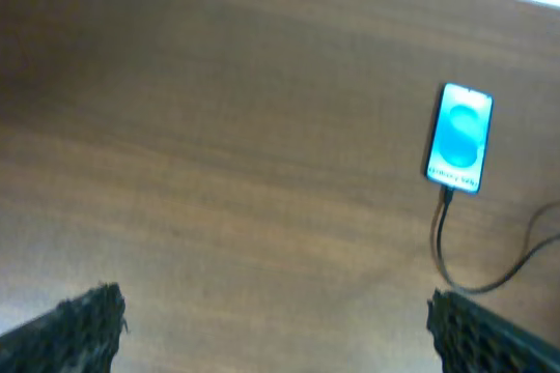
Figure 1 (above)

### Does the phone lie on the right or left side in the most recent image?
right

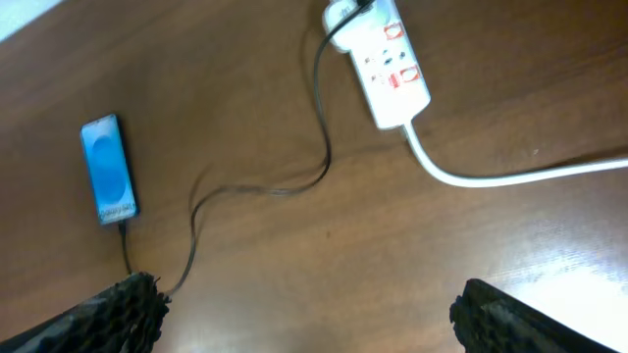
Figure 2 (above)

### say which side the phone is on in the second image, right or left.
left

